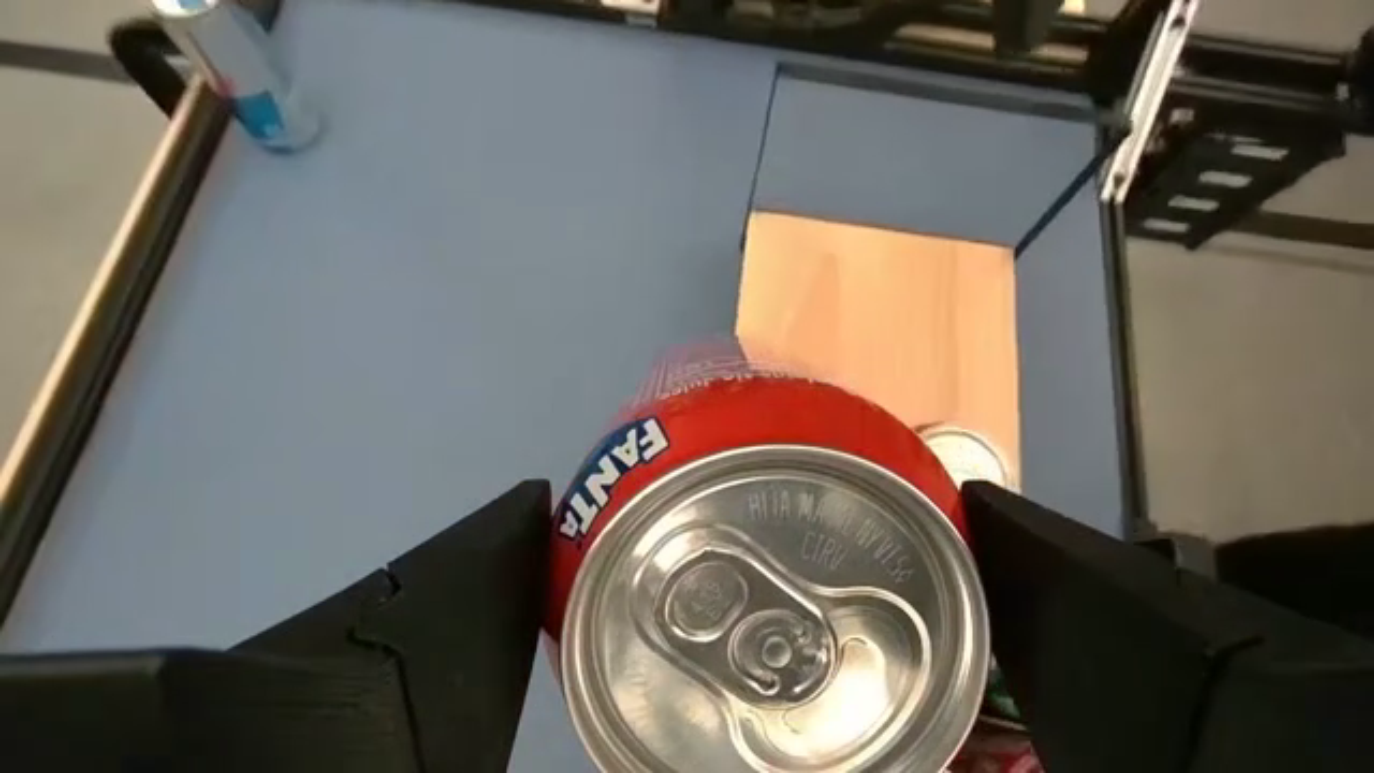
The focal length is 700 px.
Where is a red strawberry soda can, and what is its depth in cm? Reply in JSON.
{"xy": [769, 610], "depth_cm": 9.6}
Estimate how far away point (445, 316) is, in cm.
52.9
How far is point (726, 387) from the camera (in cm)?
10.5
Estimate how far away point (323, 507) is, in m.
0.470
